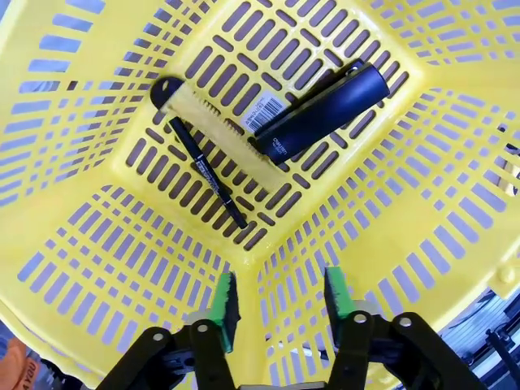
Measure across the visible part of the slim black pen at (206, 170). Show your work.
Real size ≈ 12.4 cm
Endpoints: (173, 119), (243, 227)
Size in pixels = √((243 - 173)² + (227 - 119)²) = 129 px
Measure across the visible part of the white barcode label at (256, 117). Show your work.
Real size ≈ 4.0 cm
Endpoints: (245, 128), (277, 97)
Size in pixels = √((277 - 245)² + (128 - 97)²) = 45 px
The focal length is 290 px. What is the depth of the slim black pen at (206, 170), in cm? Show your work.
Depth = focal length × real size / size in pixels = 290 × 12.4 / 129 = 27.9 cm
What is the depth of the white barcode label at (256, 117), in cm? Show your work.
Depth = focal length × real size / size in pixels = 290 × 4.0 / 45 = 25.8 cm
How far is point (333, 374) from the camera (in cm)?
7.8
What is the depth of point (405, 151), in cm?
21.9
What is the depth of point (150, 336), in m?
0.10
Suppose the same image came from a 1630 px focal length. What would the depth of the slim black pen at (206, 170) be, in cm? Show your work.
Depth = focal length × real size / size in pixels = 1630 × 12.4 / 129 = 156.7 cm
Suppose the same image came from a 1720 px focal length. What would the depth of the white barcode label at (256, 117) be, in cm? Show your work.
Depth = focal length × real size / size in pixels = 1720 × 4.0 / 45 = 152.9 cm
